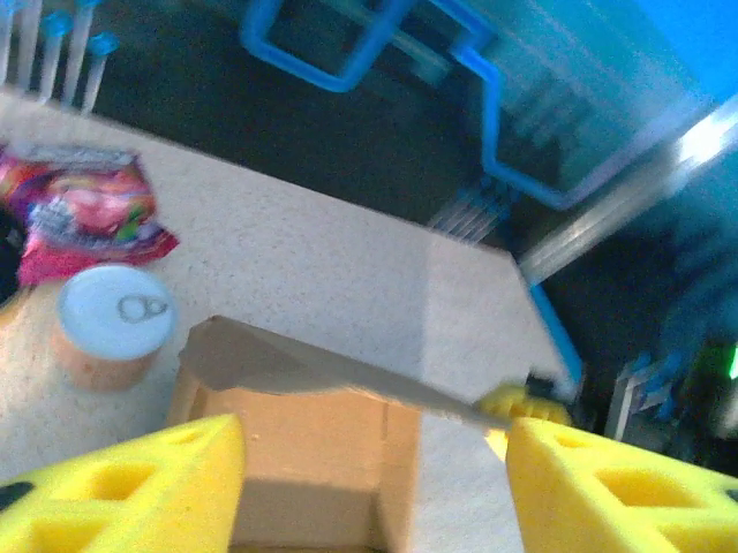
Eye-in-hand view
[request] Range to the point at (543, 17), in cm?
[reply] 50.2cm.
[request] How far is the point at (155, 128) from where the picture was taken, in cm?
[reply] 50.6cm.
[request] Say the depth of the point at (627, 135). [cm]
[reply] 68.3cm.
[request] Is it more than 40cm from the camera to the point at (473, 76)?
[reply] Yes.
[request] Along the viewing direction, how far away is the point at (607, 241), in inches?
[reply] 31.8in.
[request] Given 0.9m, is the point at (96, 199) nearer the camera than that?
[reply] Yes.
